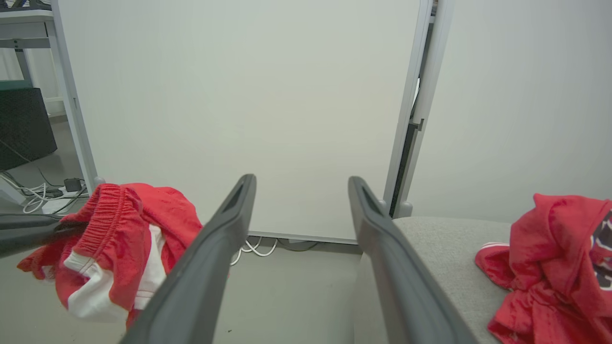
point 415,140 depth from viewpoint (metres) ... 0.66
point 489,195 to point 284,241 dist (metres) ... 0.70
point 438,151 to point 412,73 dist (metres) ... 0.23
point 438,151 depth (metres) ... 0.67
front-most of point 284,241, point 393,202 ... point 393,202
